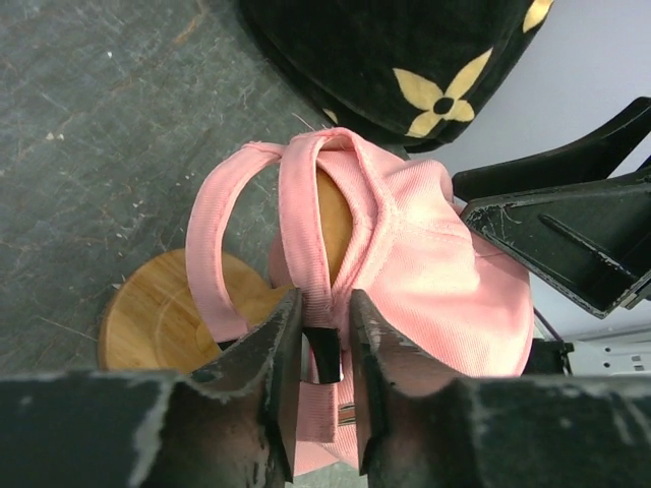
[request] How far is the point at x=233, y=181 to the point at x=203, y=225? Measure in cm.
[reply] 2.3 cm.
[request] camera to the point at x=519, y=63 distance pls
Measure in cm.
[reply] 55.9 cm.
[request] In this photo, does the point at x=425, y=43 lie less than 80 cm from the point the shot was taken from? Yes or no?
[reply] Yes.
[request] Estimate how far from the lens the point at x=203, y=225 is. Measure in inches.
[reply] 6.5 in.
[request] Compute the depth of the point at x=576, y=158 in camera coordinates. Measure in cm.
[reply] 22.9 cm.
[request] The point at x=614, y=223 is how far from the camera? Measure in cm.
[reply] 17.9 cm.
